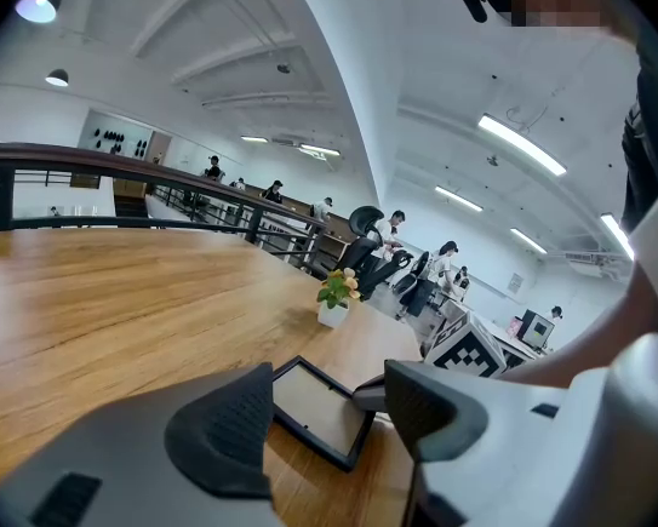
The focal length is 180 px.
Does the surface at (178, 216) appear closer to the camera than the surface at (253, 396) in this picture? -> No
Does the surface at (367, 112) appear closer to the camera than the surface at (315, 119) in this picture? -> Yes
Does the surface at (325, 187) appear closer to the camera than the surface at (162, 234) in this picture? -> No
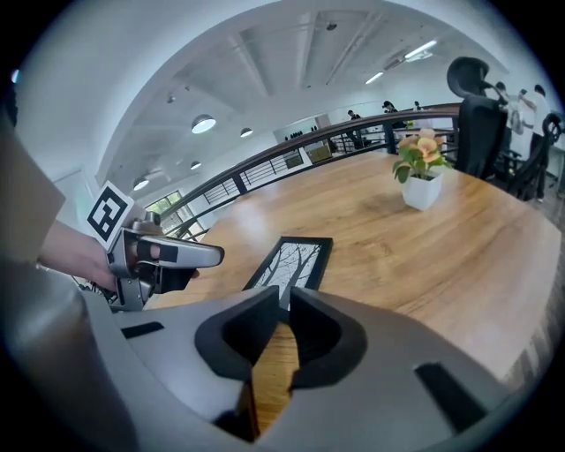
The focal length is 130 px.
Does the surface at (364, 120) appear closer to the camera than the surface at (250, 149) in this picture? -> Yes
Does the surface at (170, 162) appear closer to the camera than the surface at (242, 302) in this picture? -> No
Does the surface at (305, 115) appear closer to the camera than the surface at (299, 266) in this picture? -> No
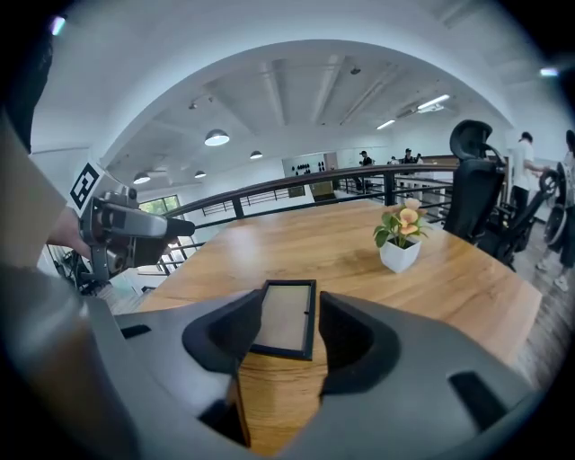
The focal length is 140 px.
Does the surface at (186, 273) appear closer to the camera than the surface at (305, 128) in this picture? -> Yes
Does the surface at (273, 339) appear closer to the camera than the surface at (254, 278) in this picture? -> Yes
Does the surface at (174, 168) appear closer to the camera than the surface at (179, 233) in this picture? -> No
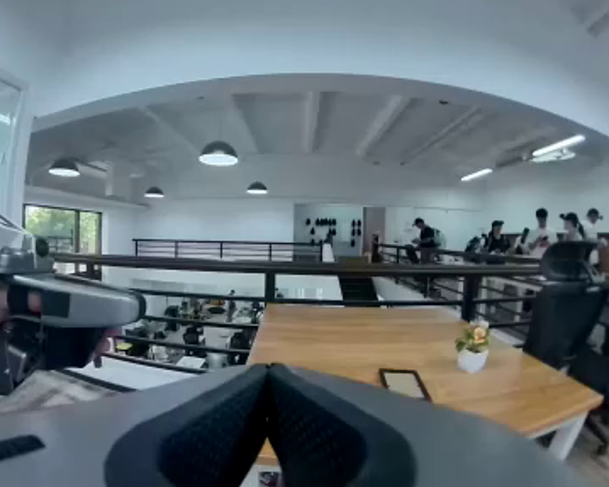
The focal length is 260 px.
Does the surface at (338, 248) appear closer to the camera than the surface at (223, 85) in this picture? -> No
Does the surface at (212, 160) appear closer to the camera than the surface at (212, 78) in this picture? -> No
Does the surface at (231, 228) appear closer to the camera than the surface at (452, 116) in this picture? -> No
